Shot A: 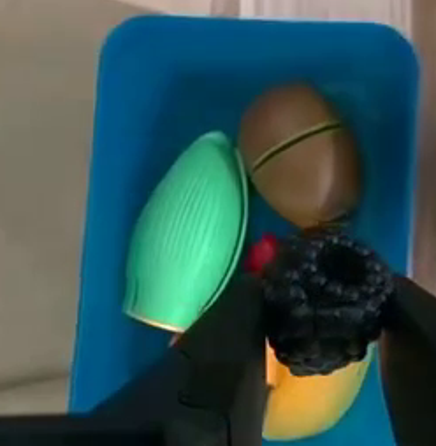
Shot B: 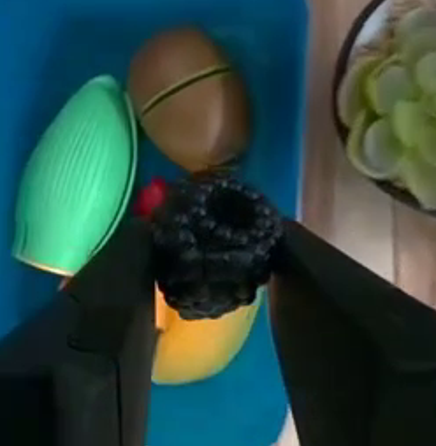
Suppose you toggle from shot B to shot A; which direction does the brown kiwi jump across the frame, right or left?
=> right
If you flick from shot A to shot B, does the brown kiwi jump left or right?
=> left
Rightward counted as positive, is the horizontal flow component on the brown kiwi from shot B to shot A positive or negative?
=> positive
